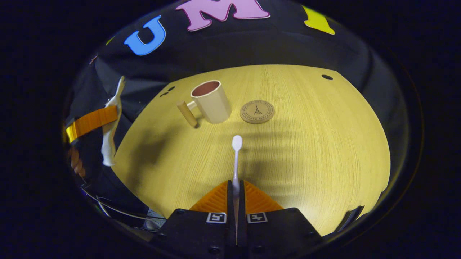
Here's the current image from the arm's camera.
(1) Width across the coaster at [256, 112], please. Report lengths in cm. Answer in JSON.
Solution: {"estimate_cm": 9.0}
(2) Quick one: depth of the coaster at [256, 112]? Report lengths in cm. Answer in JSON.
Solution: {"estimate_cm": 29.3}
